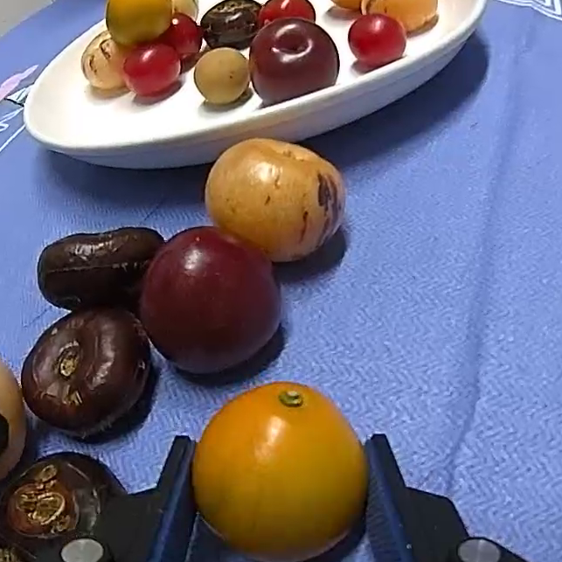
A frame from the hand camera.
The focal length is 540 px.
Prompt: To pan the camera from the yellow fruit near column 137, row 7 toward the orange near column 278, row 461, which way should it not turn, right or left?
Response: Left

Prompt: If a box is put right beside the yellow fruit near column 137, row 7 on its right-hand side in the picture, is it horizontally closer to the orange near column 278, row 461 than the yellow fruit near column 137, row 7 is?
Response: Yes

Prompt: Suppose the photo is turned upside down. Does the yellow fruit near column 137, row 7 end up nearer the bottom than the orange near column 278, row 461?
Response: Yes

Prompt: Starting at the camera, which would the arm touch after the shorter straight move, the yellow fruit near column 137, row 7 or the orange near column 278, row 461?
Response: The orange

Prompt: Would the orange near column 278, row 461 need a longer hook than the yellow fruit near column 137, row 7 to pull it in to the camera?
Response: No

